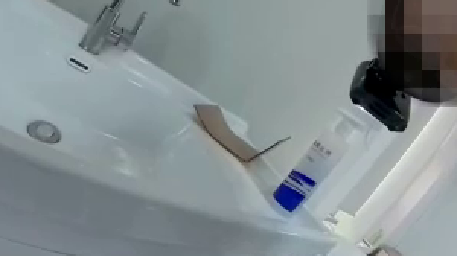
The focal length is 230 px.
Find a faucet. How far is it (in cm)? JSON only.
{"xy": [107, 31], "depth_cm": 41.9}
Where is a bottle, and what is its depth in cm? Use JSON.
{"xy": [329, 147], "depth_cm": 40.1}
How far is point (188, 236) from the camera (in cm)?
23.0
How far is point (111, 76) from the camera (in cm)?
44.5
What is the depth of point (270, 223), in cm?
30.7
